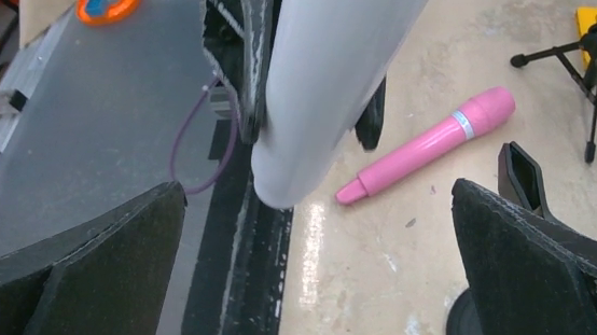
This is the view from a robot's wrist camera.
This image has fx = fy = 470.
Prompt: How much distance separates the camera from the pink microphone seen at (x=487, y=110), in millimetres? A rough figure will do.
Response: 535

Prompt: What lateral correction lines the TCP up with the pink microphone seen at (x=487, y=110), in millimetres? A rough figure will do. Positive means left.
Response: -194

